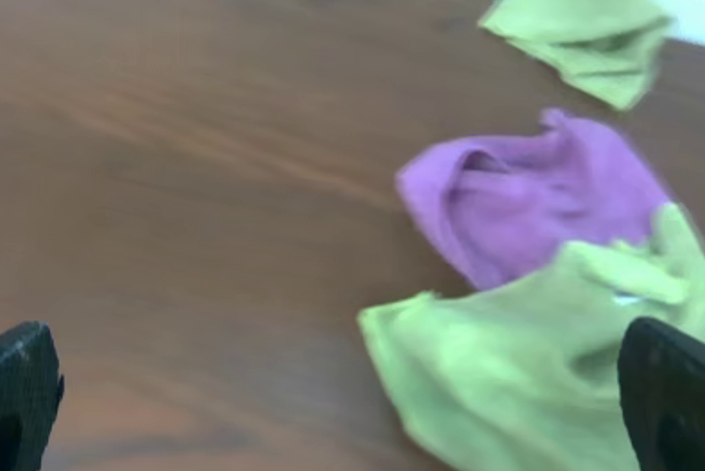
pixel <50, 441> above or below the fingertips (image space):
Below.
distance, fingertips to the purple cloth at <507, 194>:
33 cm.
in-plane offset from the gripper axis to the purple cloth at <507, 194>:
Right by 12 cm, down by 12 cm.
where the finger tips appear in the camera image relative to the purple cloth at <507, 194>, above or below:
Below.
